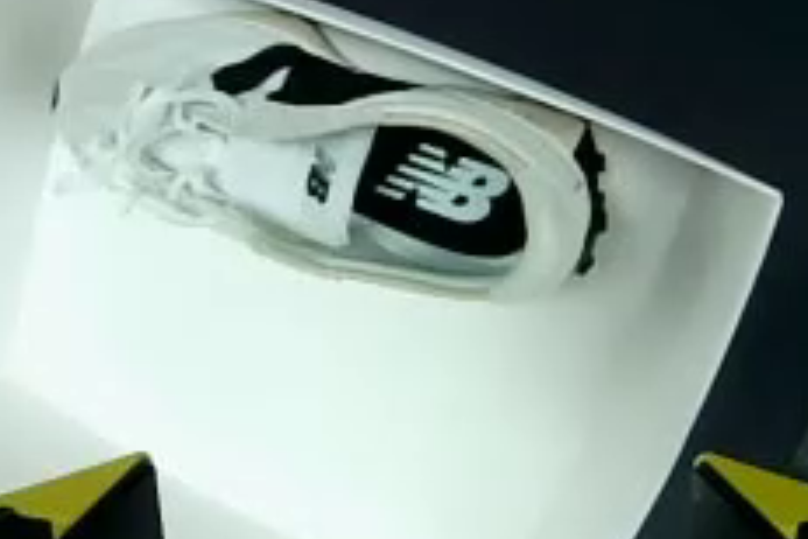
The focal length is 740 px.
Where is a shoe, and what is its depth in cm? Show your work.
Location: (229, 120)
Edges: (294, 265), (359, 72)
Size in the image = √((359 − 294)² + (265 − 72)²) = 204 px
Physical size ≈ 8.8 cm
Distance from the camera = focal length × physical size ÷ size in the image = 740 × 8.8 ÷ 204 = 31.9 cm
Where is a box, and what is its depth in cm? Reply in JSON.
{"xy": [407, 477], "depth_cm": 40.1}
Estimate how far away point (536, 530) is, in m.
0.39
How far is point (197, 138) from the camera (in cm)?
32.2
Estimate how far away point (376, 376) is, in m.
0.40
